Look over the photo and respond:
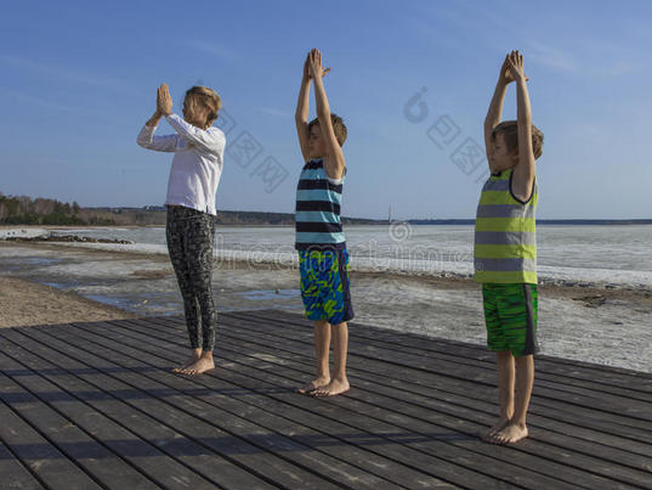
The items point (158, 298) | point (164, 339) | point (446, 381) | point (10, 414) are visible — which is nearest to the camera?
point (10, 414)

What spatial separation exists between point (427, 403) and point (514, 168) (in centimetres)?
140

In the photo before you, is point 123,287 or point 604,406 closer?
point 604,406

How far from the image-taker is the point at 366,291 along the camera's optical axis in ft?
41.3

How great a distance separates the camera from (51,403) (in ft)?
10.2

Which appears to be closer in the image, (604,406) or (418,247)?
(604,406)

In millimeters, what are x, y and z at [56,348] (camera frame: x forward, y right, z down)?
(4626, -2222, 851)

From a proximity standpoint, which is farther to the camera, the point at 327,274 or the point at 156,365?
the point at 156,365

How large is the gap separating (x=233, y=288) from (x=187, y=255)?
9.78 m

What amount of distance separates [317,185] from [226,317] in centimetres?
338

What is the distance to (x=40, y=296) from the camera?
11415mm

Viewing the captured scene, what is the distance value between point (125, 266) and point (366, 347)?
16986 millimetres

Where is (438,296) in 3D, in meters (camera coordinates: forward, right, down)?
(12.04, 2.47, 1.12)

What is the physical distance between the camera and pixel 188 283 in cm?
381

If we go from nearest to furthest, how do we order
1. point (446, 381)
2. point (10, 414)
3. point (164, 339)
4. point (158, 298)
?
point (10, 414) → point (446, 381) → point (164, 339) → point (158, 298)

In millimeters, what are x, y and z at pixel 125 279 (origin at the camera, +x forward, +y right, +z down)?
(15614, -5592, 950)

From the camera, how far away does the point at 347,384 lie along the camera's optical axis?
3359 mm

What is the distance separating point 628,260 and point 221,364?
84.2 feet

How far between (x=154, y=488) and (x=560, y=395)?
233cm

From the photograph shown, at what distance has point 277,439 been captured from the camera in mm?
2552

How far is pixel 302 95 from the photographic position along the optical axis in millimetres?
3501

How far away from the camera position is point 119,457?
7.74ft

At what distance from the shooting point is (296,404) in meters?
3.08
